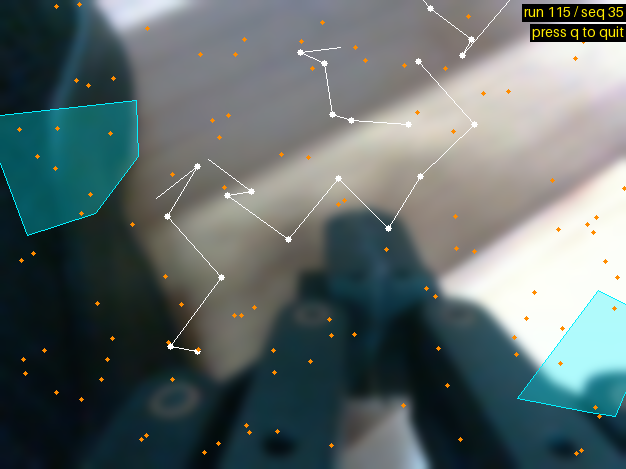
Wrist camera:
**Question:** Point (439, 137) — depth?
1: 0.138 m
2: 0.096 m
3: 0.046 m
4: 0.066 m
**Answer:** 1: 0.138 m

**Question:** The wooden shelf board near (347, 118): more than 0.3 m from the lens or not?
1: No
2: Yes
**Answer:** 1: No

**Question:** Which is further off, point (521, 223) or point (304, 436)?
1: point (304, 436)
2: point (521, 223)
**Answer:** 2: point (521, 223)

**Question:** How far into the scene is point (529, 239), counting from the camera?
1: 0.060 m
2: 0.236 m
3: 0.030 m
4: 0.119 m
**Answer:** 4: 0.119 m

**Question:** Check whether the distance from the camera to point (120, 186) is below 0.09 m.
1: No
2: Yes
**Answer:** 1: No

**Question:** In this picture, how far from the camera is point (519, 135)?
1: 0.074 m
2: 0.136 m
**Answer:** 2: 0.136 m

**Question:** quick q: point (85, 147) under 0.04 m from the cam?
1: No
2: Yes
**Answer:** 1: No

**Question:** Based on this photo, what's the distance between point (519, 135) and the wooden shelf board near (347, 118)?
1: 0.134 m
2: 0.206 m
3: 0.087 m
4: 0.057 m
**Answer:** 4: 0.057 m

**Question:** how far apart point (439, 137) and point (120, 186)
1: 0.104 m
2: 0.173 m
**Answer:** 1: 0.104 m

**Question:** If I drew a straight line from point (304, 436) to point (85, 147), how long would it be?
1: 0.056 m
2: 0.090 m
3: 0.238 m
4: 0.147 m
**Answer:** 2: 0.090 m

